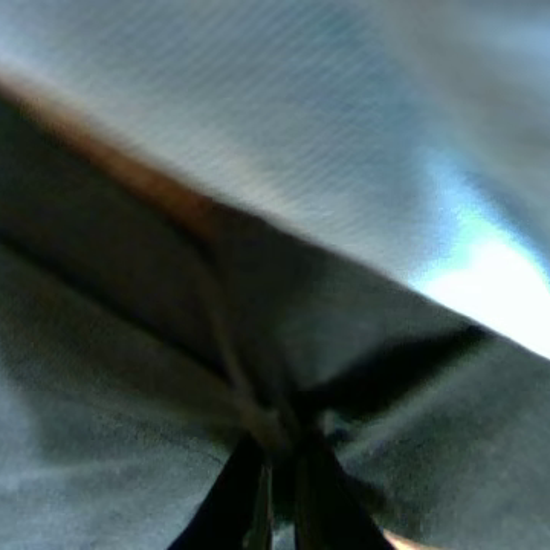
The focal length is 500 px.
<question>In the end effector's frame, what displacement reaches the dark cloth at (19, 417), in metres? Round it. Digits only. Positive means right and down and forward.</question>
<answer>(-0.05, +0.00, +0.01)</answer>
